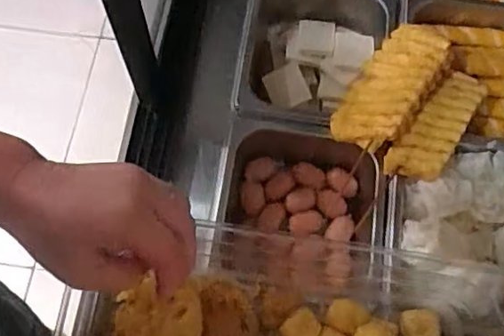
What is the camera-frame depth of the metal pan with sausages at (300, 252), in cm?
55.4
